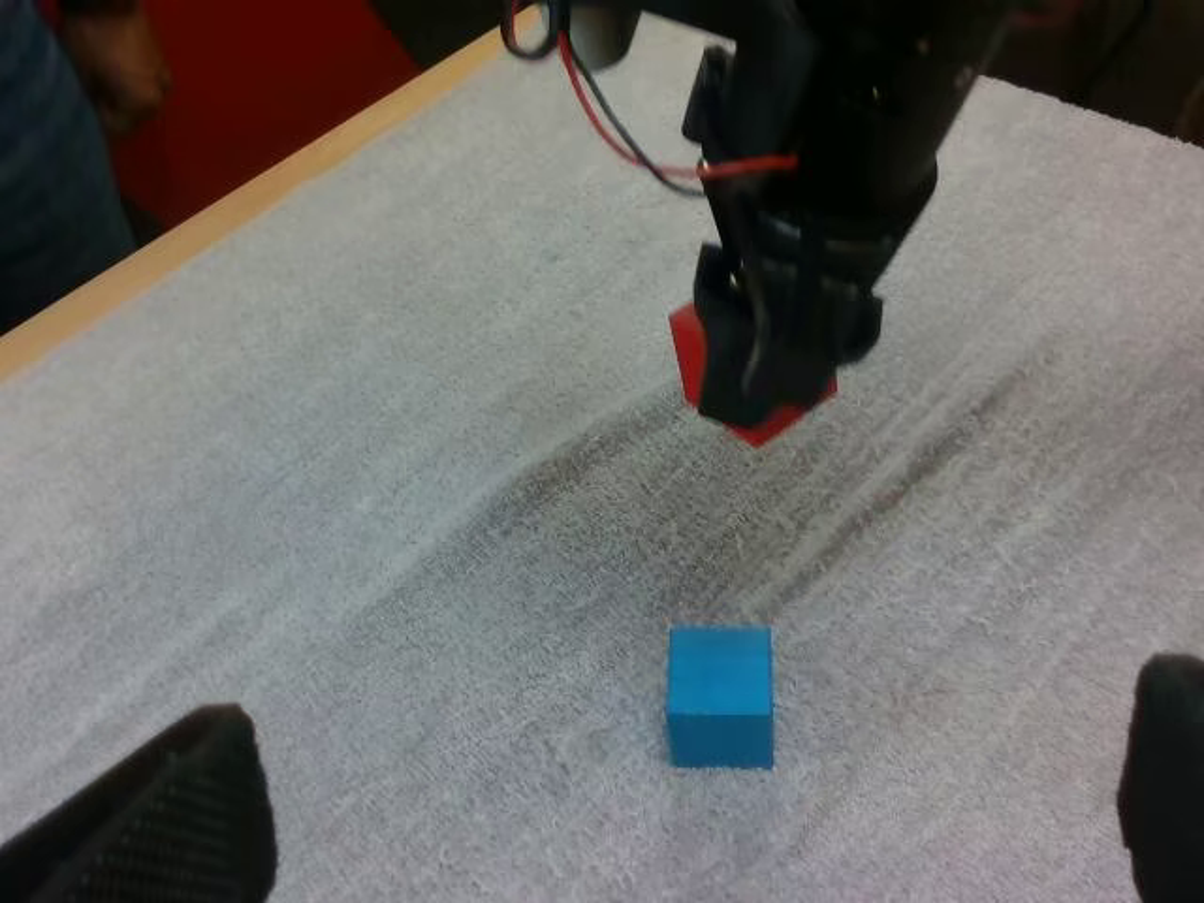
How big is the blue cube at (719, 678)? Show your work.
Actual span ≈ 5.4 cm
Edges: (719, 627), (719, 766)
Span in the image = 766 - 627 = 139 px
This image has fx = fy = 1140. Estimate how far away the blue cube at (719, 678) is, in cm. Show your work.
Distance = focal length × actual span / span in the image = 1140 × 5.4 / 139 = 44.3 cm
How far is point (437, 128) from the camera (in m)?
0.782
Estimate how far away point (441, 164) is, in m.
0.752
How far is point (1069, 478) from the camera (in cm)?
51.8
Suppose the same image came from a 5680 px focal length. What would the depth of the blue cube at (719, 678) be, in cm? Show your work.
Distance = focal length × actual span / span in the image = 5680 × 5.4 / 139 = 220.7 cm
